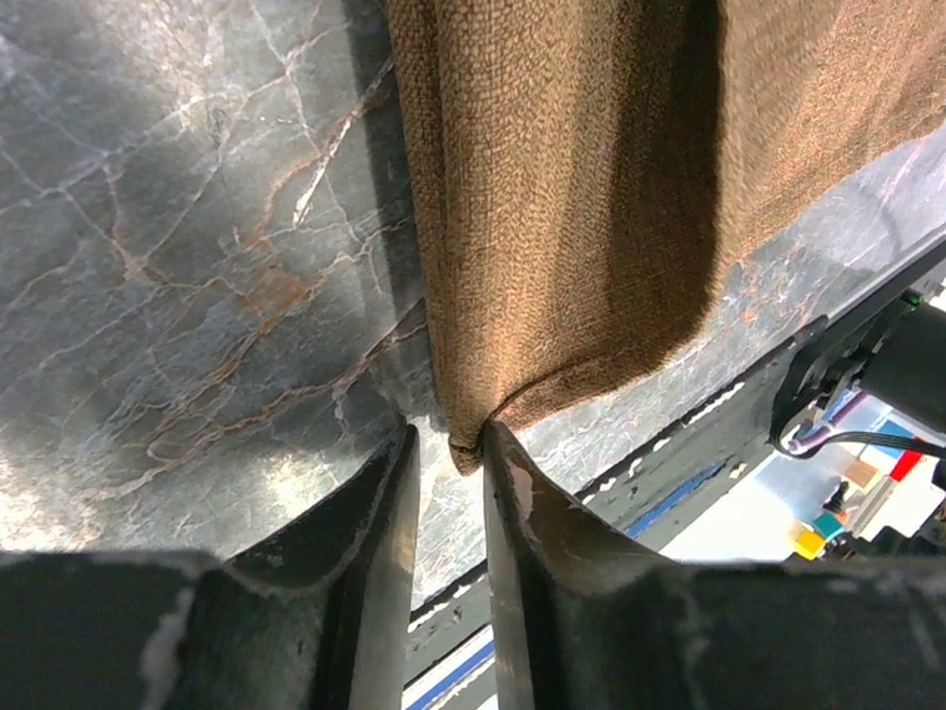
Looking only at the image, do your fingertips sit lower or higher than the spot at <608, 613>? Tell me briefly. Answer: In the image, the fingertips appear higher than the spot at <608, 613>.
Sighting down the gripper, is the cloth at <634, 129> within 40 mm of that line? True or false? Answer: False.
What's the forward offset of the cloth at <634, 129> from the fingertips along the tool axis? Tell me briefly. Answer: Looking down the gripper's axis, the fingertips are behind the cloth at <634, 129> by 43 mm.
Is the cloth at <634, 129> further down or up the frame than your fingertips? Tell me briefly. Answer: In the frame, the cloth at <634, 129> appears further up.
